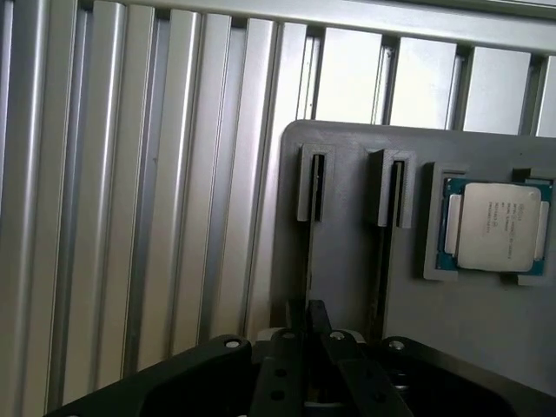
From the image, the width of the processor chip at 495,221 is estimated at 2.0 in.
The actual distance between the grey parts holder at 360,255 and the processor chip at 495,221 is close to 2.6 in.
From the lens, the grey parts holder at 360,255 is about 7.0 in away.
